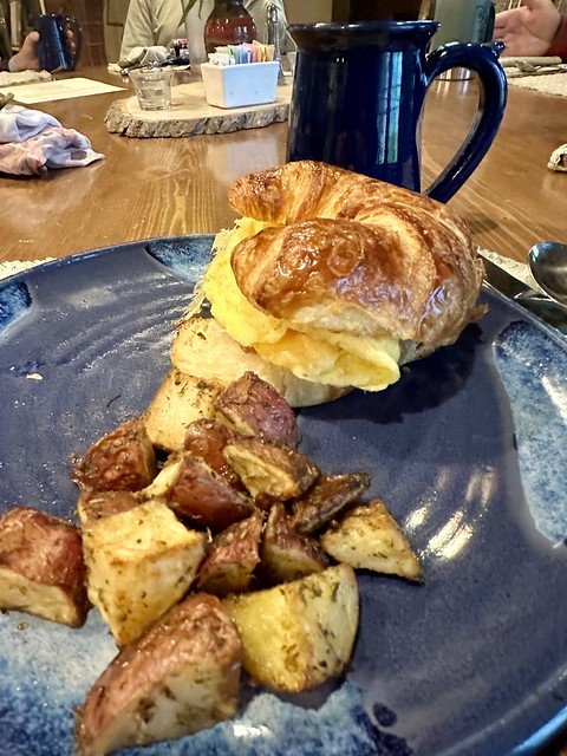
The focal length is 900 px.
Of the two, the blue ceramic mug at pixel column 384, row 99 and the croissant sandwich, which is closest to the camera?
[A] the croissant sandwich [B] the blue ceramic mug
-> A
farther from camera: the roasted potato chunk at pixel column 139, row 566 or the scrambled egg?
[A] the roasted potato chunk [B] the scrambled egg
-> B
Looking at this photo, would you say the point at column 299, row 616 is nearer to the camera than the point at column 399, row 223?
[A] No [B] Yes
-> B
